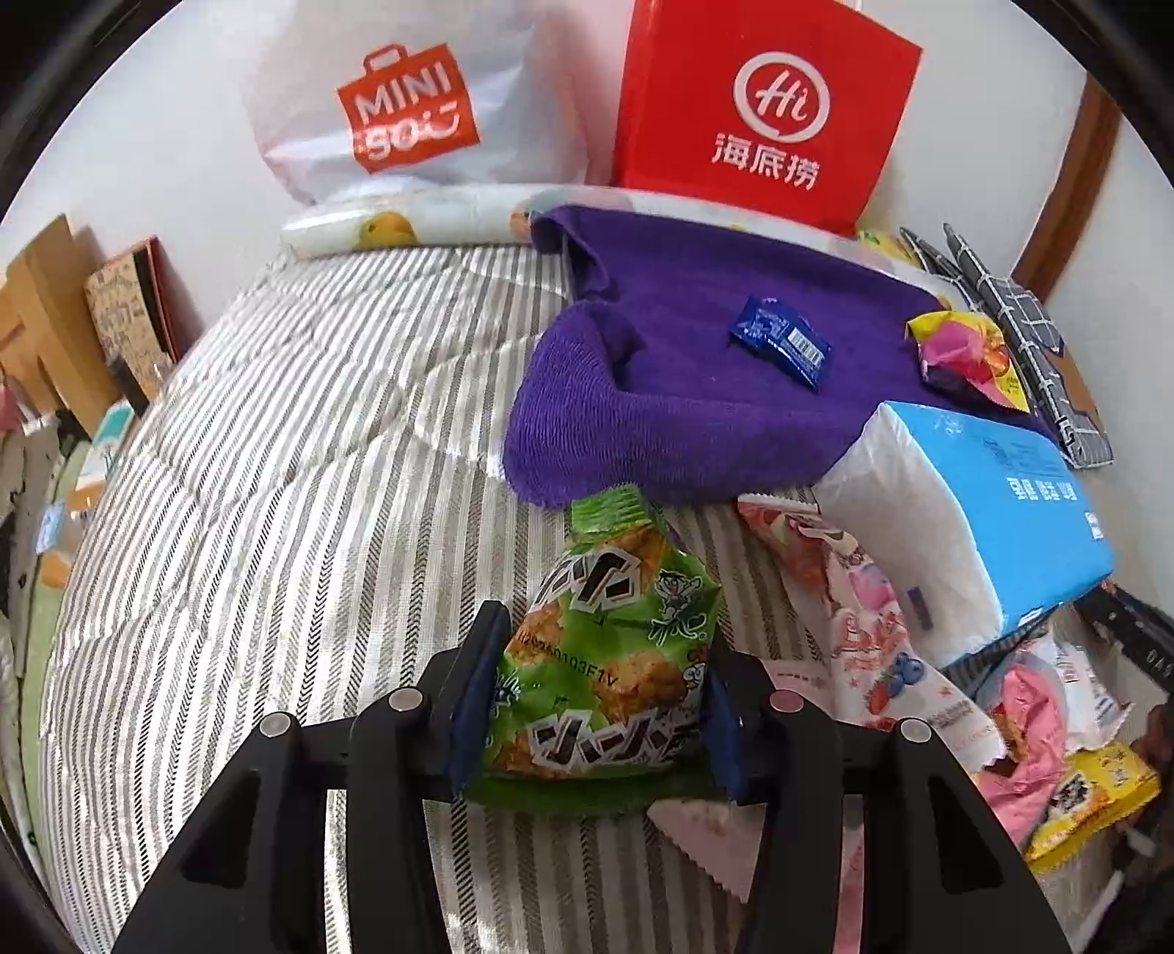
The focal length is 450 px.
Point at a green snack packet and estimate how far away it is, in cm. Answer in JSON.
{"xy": [608, 660], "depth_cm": 8.8}
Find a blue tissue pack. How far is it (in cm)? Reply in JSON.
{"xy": [976, 514], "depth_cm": 9.7}
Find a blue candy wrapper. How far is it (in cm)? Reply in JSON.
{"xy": [781, 346], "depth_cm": 20.5}
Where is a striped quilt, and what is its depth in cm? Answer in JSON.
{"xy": [293, 456], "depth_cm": 15.1}
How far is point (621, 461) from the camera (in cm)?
14.0
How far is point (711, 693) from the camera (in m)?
0.087
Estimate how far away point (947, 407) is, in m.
0.232
